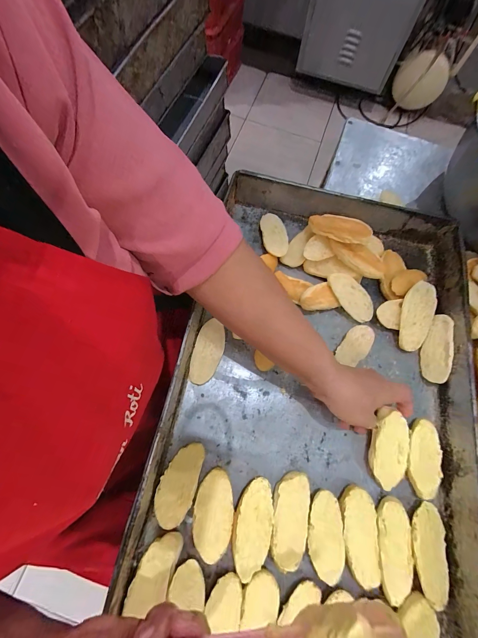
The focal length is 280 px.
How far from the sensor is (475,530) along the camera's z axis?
30.1cm

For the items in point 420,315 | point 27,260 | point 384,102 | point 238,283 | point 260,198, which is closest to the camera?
point 27,260

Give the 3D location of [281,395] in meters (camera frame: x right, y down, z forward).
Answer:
(0.059, 0.106, 0.388)

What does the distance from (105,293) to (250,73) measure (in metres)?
1.90

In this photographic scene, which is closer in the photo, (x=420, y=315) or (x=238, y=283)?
(x=238, y=283)

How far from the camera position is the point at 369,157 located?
0.56 meters

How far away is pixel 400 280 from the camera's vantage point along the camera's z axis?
43.0cm

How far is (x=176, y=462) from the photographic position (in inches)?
13.41

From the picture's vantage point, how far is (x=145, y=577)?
0.30 m

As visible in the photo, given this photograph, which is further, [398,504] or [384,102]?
[384,102]

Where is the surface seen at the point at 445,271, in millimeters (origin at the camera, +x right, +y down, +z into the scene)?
(328, -76, 444)

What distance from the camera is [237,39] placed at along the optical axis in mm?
1448

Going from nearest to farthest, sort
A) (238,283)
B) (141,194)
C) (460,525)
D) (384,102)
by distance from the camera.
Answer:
(141,194)
(238,283)
(460,525)
(384,102)

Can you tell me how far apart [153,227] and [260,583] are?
0.38 meters

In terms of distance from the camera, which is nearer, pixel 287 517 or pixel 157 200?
pixel 157 200

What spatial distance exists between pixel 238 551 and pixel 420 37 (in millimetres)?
2074

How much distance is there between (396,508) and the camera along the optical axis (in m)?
0.34

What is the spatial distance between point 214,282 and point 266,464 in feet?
0.82

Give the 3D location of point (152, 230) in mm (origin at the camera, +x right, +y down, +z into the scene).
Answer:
(-65, -67, 212)

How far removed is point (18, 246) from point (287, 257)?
0.37 metres

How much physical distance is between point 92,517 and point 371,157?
0.75 meters

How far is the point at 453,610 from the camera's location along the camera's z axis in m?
0.30

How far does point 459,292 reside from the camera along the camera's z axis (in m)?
0.40
